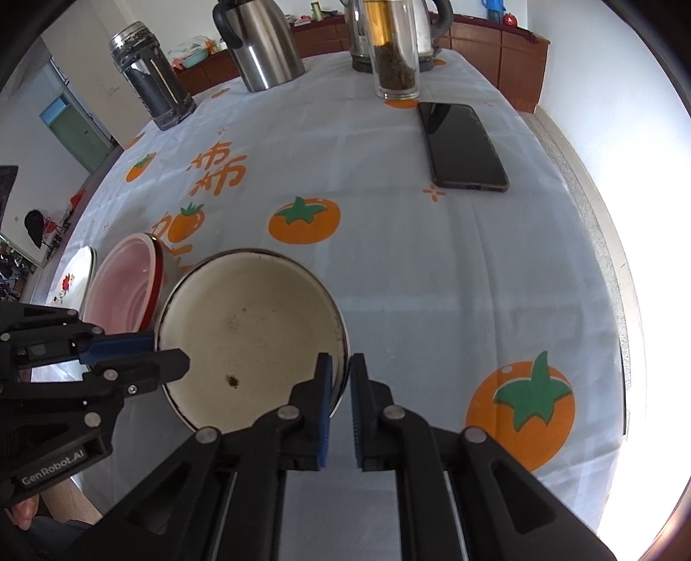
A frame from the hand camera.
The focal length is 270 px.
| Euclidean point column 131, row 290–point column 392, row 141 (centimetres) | 30.6 |
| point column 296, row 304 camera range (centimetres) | 14.6 |
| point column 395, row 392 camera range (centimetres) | 15.2 |
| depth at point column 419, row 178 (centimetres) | 21.5 |
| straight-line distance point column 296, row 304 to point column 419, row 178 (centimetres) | 16.3 |
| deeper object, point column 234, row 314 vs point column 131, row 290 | point column 131, row 290 |
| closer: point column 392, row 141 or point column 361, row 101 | point column 392, row 141 |
